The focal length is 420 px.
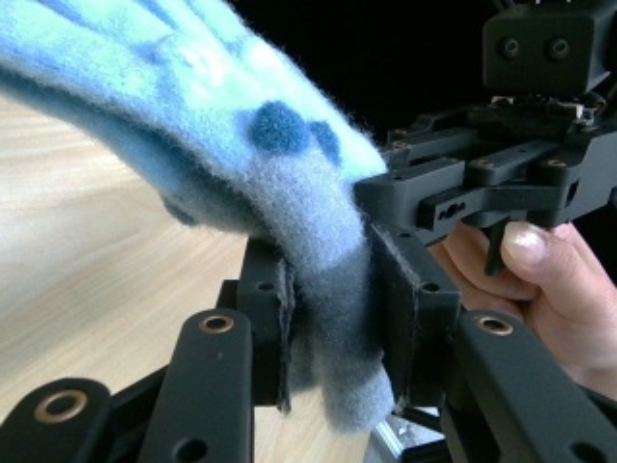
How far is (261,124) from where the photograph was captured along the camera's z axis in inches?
3.06

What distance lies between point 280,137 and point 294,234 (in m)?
0.018

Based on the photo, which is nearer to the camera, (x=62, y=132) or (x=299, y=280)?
(x=299, y=280)

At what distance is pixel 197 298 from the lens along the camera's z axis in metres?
0.259

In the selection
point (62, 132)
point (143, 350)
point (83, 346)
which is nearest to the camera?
point (83, 346)

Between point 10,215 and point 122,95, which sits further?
point 10,215

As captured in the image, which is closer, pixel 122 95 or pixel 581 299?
pixel 122 95

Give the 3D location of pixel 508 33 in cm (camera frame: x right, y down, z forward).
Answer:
(8.5, -8.4, 18.1)

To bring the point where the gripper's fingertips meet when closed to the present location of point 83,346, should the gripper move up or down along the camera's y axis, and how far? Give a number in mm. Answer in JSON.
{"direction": "down", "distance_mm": 46}

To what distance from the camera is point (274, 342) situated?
0.071 metres

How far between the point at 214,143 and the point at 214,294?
0.691 feet

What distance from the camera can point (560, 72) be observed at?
0.554ft

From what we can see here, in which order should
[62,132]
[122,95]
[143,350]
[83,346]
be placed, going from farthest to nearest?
[62,132] > [143,350] > [83,346] > [122,95]

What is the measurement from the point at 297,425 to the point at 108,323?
0.471ft

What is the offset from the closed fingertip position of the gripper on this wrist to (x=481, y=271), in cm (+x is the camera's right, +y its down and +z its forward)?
(7.5, 1.1, 8.4)

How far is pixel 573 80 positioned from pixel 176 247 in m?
0.224

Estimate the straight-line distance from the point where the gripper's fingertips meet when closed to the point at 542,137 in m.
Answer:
0.106

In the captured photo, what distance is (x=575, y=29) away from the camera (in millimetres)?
162

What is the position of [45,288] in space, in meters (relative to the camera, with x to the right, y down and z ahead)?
(-0.121, 0.026, 0.187)

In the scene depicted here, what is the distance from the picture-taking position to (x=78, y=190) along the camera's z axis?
0.740ft

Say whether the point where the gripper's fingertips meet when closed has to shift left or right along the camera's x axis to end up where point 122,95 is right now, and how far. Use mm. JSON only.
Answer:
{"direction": "left", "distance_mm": 37}

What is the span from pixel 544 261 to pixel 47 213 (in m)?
0.228

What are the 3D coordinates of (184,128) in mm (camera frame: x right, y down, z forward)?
(-22, -18, 73)

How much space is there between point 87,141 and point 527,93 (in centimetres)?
23.7

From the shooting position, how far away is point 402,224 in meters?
0.122

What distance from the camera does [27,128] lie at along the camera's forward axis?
21.8 cm

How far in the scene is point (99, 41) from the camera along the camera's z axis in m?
0.069
